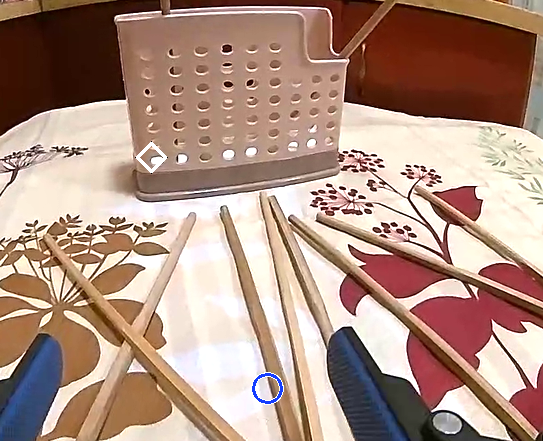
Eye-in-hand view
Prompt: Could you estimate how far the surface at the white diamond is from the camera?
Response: 31.2cm

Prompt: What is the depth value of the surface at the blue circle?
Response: 18.6cm

